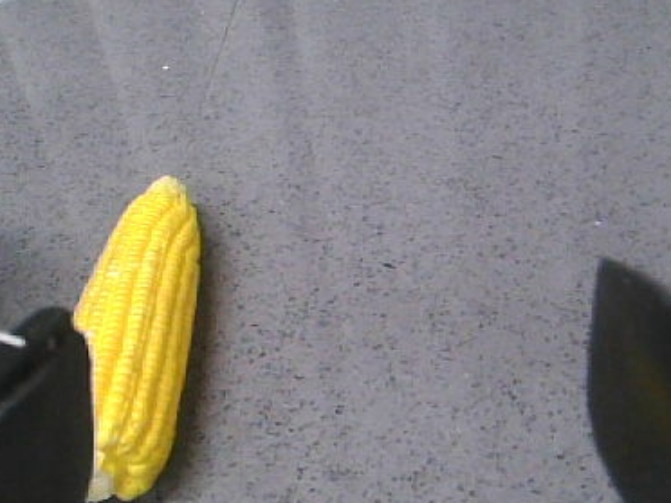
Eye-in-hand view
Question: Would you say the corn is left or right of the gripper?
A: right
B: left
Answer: B: left

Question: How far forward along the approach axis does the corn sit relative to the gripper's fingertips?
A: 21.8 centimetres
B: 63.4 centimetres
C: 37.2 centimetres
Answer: A: 21.8 centimetres

